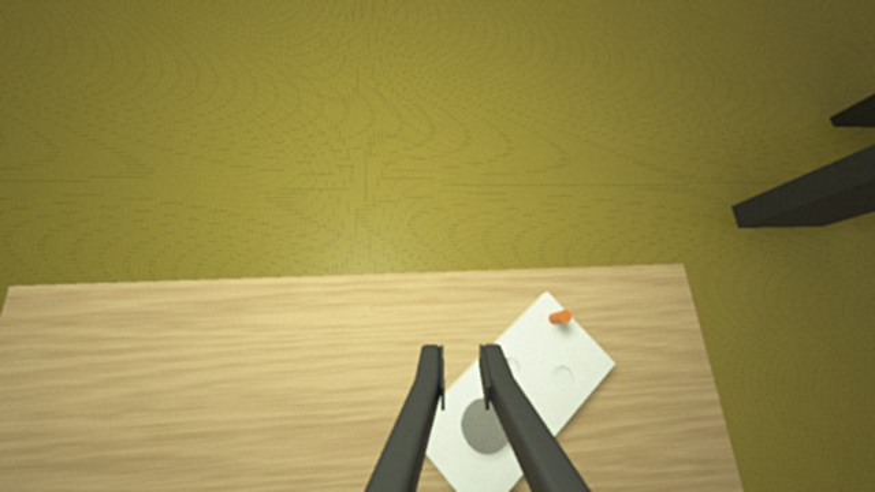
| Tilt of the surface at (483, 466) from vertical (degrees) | 90 |
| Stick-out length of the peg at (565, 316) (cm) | 2.8 |
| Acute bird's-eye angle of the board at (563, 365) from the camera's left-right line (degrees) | 42 |
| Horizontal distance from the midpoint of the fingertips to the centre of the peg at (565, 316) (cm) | 15.7 |
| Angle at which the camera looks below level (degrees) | 72 |
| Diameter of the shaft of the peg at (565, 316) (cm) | 1.4 |
